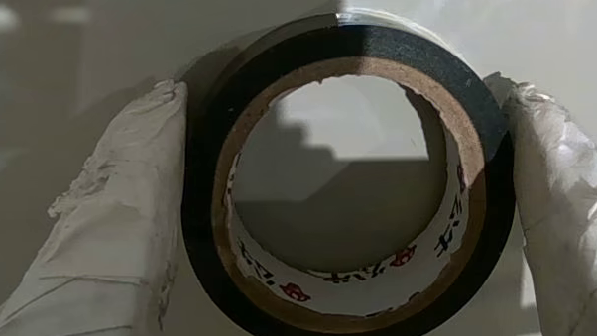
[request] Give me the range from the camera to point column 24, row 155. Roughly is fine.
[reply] About 32 centimeters.
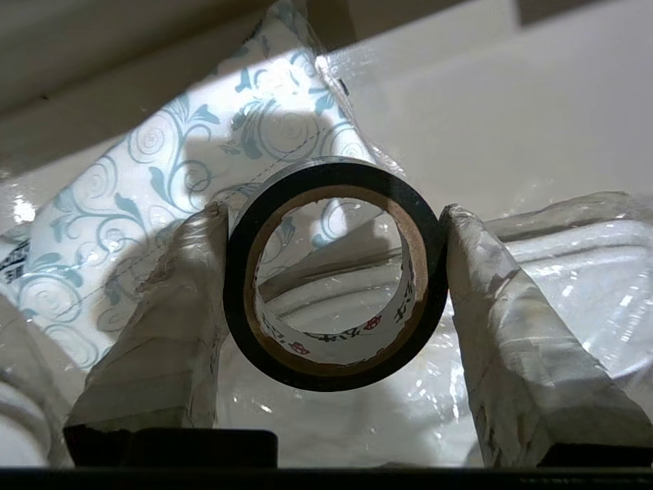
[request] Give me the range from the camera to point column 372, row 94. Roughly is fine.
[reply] About 20 centimeters.
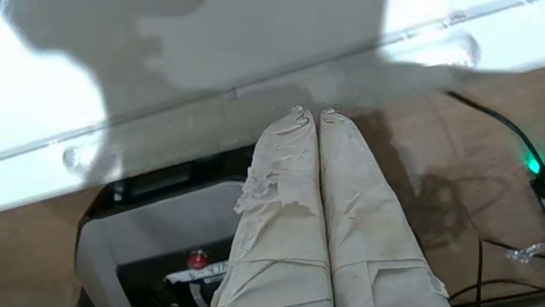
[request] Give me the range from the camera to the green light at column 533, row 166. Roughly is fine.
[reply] About 85 centimeters.
